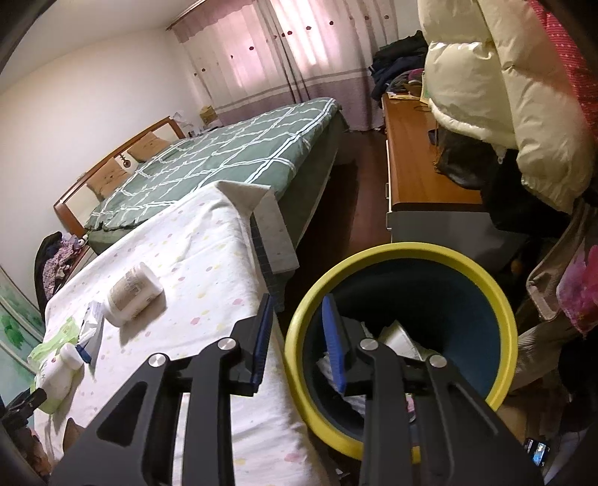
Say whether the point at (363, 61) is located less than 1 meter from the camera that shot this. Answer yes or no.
no
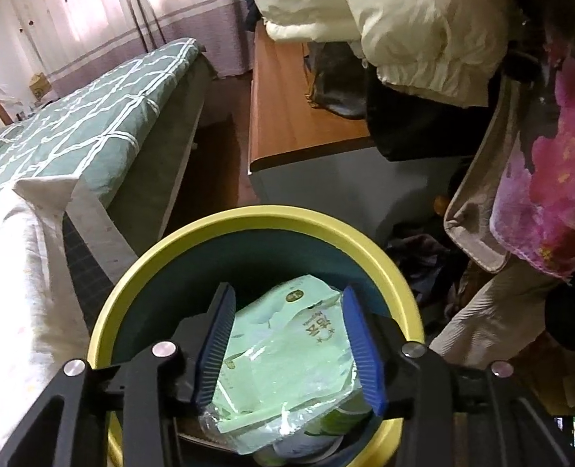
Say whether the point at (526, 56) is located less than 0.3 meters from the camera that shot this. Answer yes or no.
yes
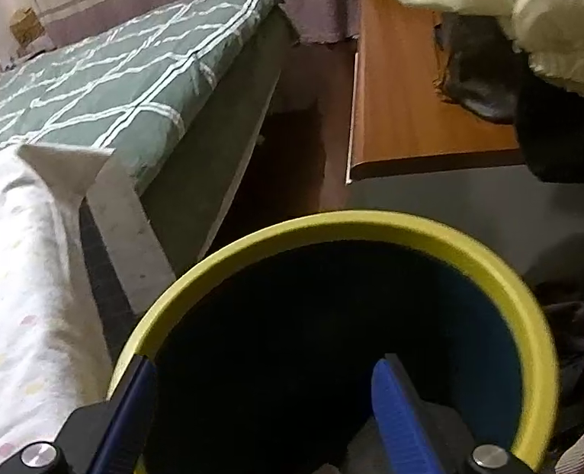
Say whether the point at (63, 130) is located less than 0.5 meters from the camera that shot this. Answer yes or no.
no
